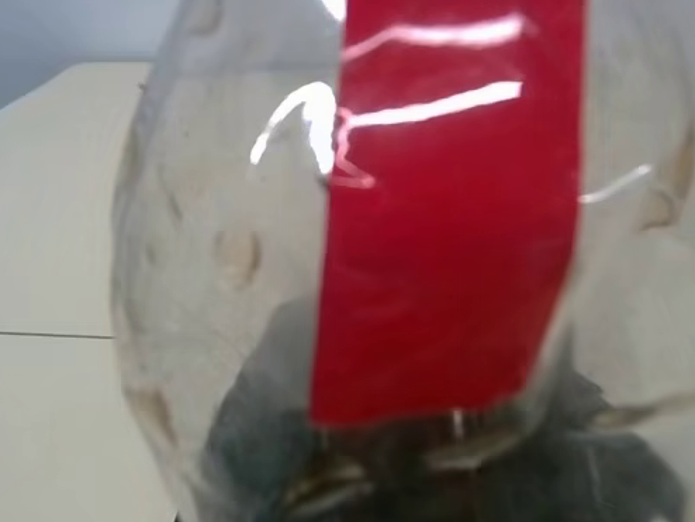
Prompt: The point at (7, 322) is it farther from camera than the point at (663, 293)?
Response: yep

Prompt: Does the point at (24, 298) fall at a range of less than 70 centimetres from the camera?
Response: yep

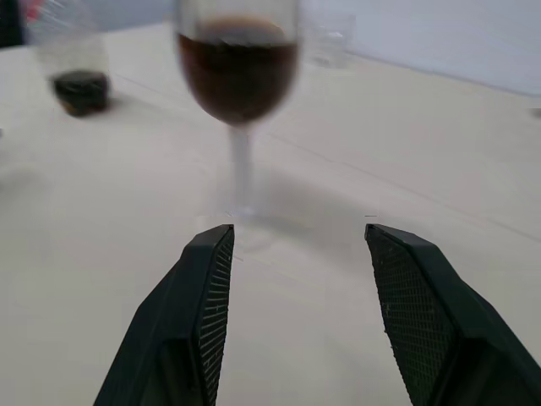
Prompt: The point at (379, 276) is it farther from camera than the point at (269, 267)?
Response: nope

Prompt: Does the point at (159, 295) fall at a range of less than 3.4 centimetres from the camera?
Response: nope

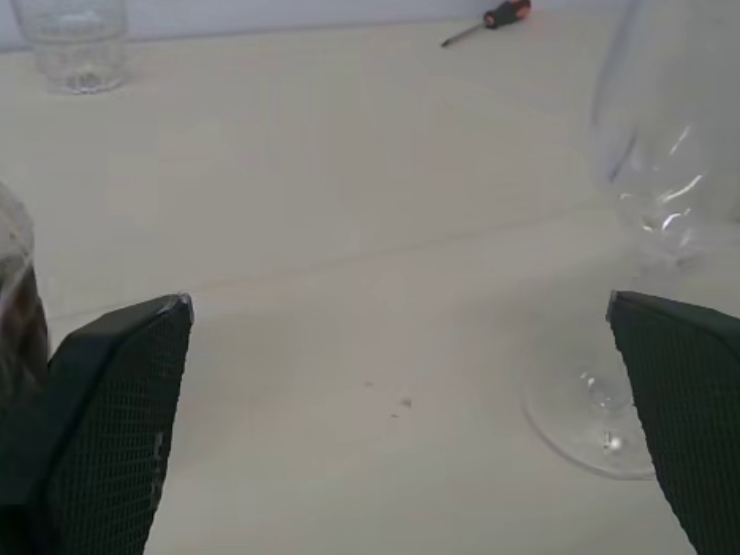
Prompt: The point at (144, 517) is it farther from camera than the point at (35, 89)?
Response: nope

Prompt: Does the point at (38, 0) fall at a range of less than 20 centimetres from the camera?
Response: nope

